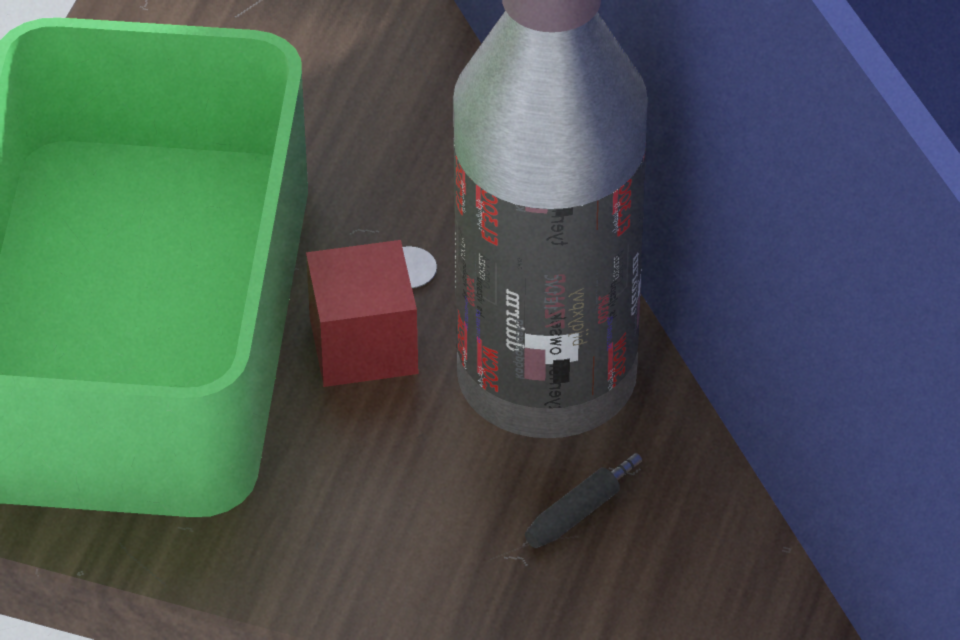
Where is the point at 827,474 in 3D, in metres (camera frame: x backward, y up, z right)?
(-1.192, -0.048, 0.108)

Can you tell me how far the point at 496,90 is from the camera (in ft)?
3.837

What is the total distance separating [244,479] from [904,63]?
0.994ft

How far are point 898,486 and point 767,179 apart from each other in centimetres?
10.2

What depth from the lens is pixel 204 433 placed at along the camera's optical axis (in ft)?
3.981

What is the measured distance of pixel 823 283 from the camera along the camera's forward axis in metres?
1.145

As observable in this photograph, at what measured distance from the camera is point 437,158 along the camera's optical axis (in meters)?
1.353

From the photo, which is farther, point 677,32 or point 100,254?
point 100,254

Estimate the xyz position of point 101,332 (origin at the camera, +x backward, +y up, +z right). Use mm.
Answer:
(-1294, -4, -127)

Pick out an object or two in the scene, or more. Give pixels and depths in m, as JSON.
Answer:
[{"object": "block", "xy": [362, 313], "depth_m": 1.260}, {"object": "bin", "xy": [143, 260], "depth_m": 1.316}]

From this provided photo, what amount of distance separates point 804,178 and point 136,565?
0.844 feet

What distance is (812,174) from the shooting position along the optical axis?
3.693ft

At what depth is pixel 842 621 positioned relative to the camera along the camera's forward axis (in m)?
1.213

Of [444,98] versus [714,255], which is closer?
[714,255]

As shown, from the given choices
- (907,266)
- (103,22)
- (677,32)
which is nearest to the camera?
(907,266)

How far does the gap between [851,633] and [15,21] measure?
4.562 ft

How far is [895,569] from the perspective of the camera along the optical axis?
116.2cm

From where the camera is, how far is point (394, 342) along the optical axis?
1.271m
